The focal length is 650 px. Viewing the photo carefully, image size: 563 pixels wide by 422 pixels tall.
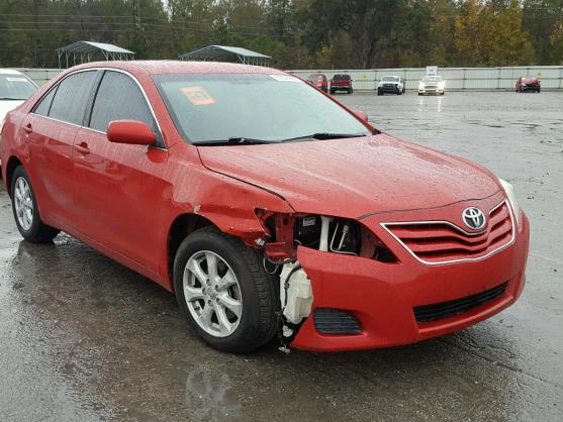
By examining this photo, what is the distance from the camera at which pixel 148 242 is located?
3952 mm

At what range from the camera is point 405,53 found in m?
75.5

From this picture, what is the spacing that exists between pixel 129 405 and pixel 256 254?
3.13 ft

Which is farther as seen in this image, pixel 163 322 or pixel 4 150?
pixel 4 150

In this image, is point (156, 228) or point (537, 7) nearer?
point (156, 228)

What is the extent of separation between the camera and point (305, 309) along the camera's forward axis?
315cm

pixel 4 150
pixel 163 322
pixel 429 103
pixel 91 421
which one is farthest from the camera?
pixel 429 103

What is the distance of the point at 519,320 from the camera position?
4143mm

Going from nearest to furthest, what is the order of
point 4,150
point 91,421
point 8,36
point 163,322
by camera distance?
point 91,421, point 163,322, point 4,150, point 8,36

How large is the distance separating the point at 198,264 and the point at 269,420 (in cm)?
103

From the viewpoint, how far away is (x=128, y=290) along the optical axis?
4.64 m

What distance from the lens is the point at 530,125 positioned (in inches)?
707

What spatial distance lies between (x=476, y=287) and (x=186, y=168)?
1.70m

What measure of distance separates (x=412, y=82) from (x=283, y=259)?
55870mm

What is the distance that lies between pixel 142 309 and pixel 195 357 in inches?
33.8

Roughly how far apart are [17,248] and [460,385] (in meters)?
4.06

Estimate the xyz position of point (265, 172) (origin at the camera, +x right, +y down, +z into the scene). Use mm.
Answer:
(-86, -208, 3449)

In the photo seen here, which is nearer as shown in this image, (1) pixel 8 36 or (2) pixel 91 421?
(2) pixel 91 421

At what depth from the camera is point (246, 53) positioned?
158 ft

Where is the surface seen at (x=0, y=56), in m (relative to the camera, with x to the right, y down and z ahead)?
(-32.10, -17.73, 73.11)

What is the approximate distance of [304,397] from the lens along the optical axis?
3.16 meters

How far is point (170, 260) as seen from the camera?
385 cm

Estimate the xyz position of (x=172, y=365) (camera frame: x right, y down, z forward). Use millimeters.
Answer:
(-588, 835, 3471)
